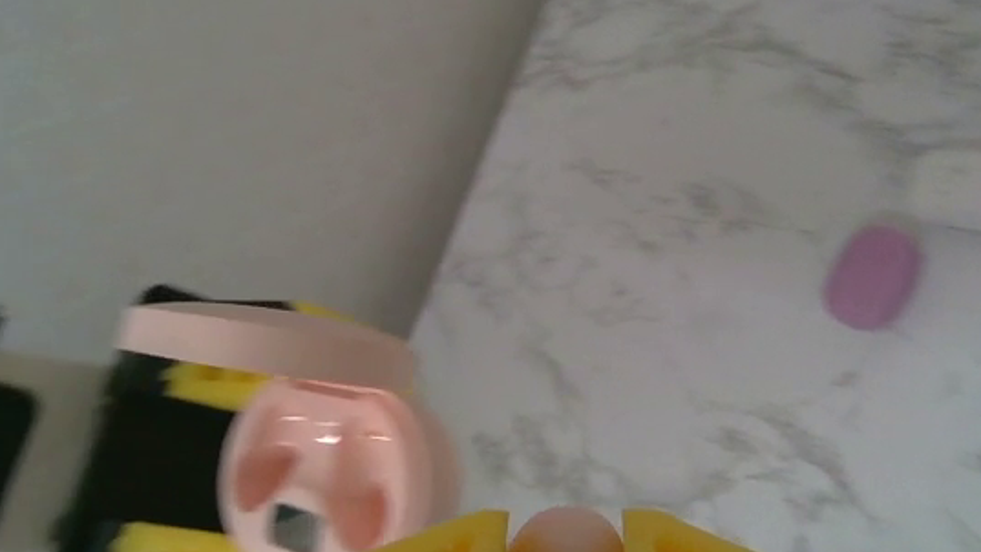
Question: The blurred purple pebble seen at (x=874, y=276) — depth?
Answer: about 15.7 inches

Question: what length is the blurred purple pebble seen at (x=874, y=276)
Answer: about 2.4 inches

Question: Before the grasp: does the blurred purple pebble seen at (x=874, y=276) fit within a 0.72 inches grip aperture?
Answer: no

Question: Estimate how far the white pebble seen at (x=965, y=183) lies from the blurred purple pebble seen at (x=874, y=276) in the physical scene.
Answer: about 2.7 inches

